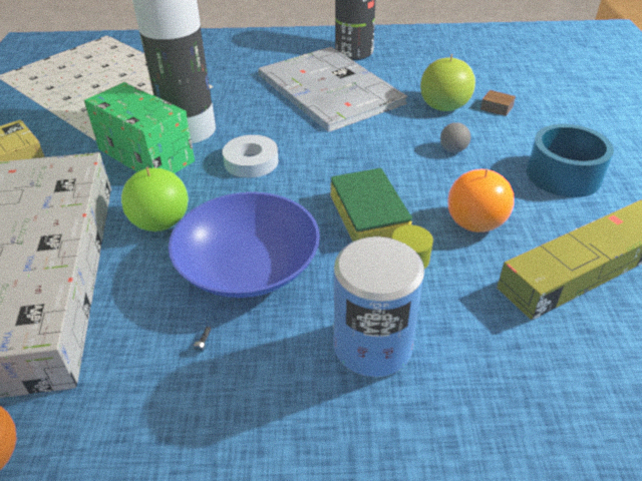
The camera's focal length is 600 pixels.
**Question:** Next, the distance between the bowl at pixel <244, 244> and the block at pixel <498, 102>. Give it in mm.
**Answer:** Measured in 3D, the distance from the bowl at pixel <244, 244> to the block at pixel <498, 102> is 444 mm.

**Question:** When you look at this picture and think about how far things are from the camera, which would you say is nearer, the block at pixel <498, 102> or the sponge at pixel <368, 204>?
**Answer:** For the block at pixel <498, 102> versus the sponge at pixel <368, 204>, closer to the camera is the sponge.

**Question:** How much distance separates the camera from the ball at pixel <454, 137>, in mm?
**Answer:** The camera sees the ball at pixel <454, 137> at a depth of 776 mm.

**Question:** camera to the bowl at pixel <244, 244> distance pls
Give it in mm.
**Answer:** The distance between the lens and the bowl at pixel <244, 244> is 669 mm.

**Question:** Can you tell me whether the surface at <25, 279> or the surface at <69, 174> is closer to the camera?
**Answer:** Of the surface at <25, 279> and the surface at <69, 174>, the camera is closer to the surface at <25, 279>.

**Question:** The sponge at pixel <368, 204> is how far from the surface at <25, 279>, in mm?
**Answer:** The 3D distance between the surface at <25, 279> and the sponge at pixel <368, 204> comes to 358 mm.

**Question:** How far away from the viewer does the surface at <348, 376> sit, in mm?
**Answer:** The z-distance from the camera to the surface at <348, 376> is 542 mm.

